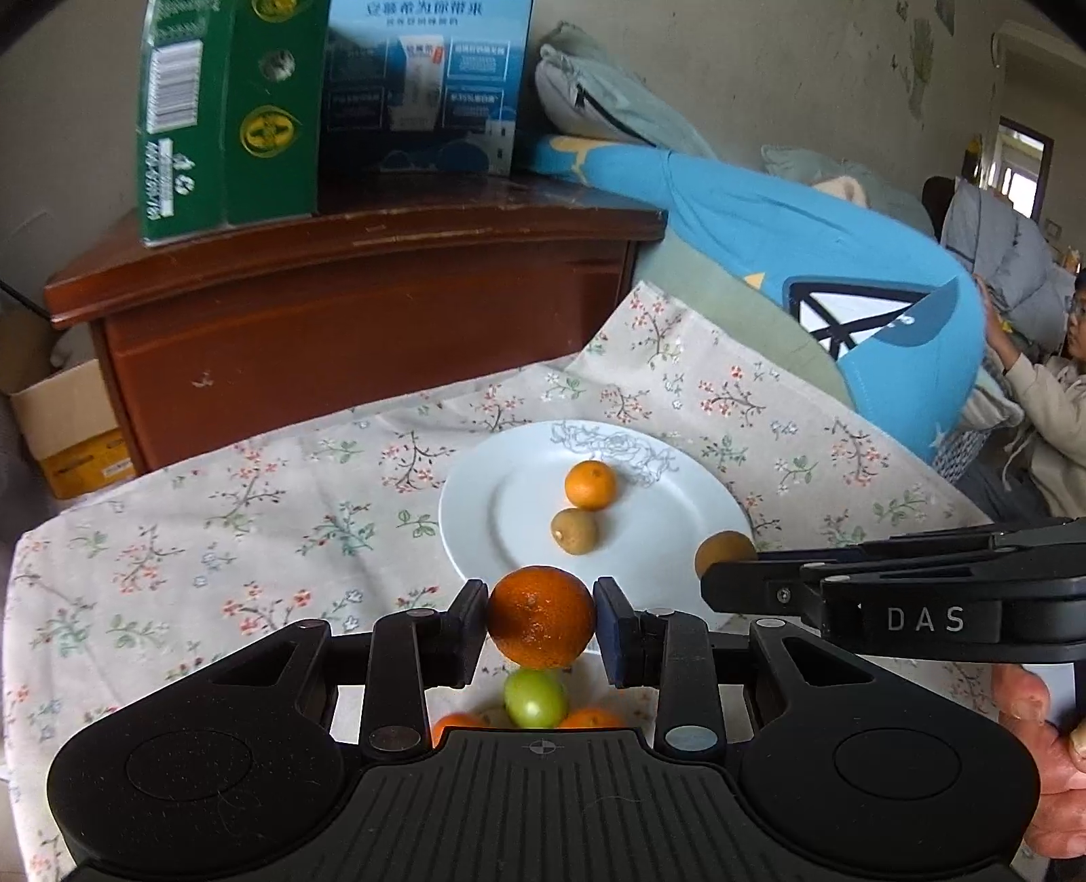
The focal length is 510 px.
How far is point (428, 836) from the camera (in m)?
0.043
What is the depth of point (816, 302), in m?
0.329
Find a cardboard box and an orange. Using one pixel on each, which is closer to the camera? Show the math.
Cardboard box: pixel (424, 78), depth ≈ 41.9 cm
Orange: pixel (541, 614), depth ≈ 13.2 cm
Depths: 13.2 < 41.9
Closer: orange
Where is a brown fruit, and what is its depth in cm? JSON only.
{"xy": [729, 546], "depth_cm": 18.5}
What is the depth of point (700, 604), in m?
0.280
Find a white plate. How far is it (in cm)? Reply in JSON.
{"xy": [503, 491], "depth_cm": 33.8}
